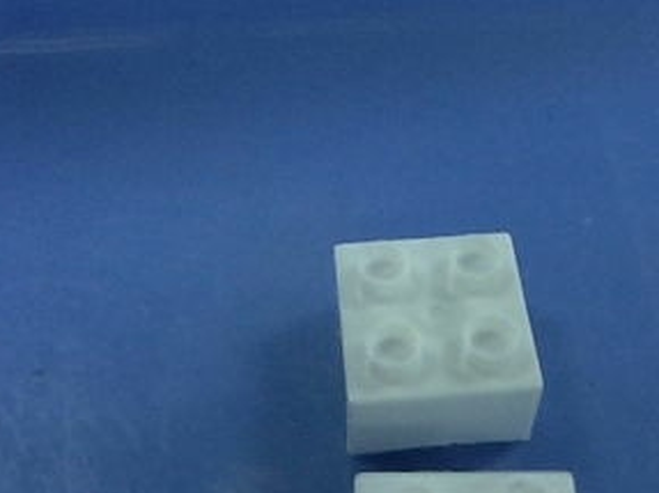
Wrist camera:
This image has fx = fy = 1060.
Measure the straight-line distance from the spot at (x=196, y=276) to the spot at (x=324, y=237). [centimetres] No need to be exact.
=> Approx. 3 centimetres
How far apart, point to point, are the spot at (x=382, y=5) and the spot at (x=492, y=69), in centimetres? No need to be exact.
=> Approx. 3 centimetres
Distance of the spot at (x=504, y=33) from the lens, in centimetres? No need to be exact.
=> Approx. 25 centimetres
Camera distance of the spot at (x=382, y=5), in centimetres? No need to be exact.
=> Approx. 26 centimetres
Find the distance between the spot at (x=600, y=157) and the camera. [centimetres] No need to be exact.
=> Approx. 23 centimetres
